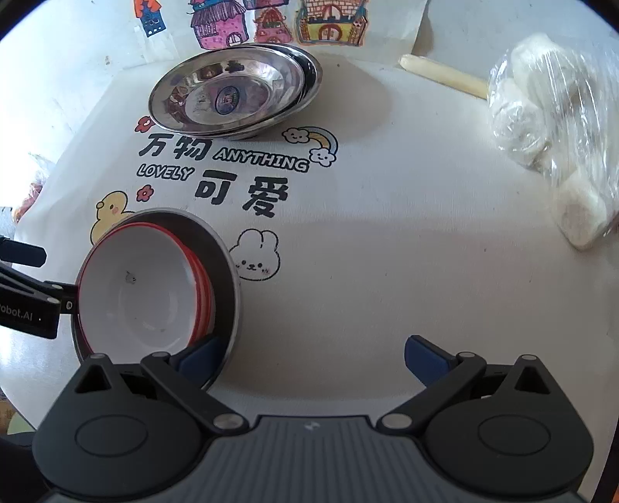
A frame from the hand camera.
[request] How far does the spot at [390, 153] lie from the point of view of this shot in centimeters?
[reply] 24.0 cm.
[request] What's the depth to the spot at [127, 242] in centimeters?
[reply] 13.2 cm.
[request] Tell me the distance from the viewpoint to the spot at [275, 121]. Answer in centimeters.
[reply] 21.6 cm.
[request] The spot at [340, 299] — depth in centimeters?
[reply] 19.9 cm.
